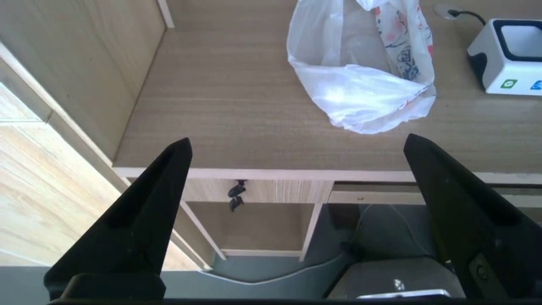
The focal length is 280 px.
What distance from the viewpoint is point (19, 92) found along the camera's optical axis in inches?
10.58

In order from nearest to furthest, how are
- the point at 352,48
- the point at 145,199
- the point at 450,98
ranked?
the point at 145,199 < the point at 450,98 < the point at 352,48

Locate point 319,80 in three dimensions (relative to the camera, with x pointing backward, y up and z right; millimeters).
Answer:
(-402, 114, 72)

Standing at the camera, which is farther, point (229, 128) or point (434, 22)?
point (434, 22)

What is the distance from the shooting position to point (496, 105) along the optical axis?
45.5 centimetres

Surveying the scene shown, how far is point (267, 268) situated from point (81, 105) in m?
0.842

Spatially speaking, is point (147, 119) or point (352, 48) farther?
point (352, 48)

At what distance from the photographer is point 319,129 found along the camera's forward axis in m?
0.429

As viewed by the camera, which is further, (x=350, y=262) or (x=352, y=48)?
(x=350, y=262)

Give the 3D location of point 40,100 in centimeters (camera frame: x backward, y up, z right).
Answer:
(-29.1, 6.2, -23.5)

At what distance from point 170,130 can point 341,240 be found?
831 millimetres

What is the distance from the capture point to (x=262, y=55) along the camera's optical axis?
52.7cm

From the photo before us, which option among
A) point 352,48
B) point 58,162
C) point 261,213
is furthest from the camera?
point 261,213

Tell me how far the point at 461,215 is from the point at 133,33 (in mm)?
507

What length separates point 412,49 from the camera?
440 millimetres

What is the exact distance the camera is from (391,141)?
41.6 cm

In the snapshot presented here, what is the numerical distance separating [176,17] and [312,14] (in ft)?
0.937

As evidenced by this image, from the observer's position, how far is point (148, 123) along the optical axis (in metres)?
0.438

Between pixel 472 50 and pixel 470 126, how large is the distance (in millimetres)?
168

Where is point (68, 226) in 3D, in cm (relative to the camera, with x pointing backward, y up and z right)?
(-57.3, -13.3, -40.5)

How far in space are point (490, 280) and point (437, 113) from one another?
1.419 feet

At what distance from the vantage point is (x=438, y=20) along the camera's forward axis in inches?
23.19

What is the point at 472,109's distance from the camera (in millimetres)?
449
